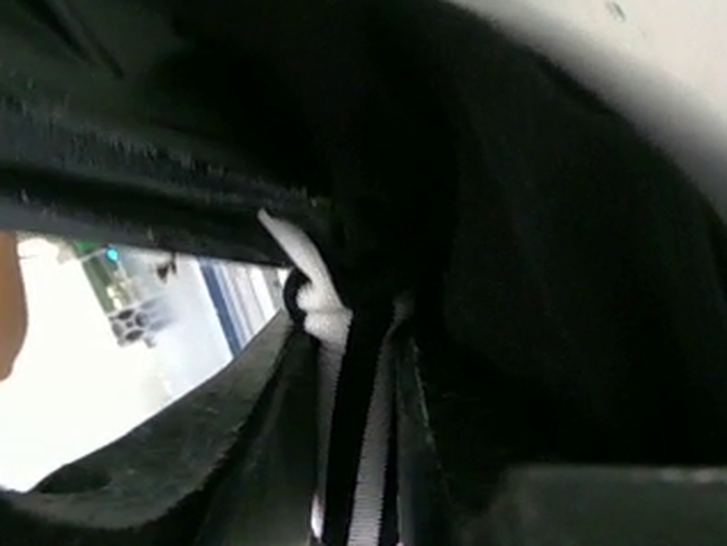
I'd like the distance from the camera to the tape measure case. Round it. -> I can't find the tape measure case in this picture.
closest to cam between the striped cuff and pixel (494,205)? -> It looks like pixel (494,205) is nearer.
Which one is deeper in the image, pixel (379,473) or pixel (104,86)? -> The farther one is pixel (379,473).
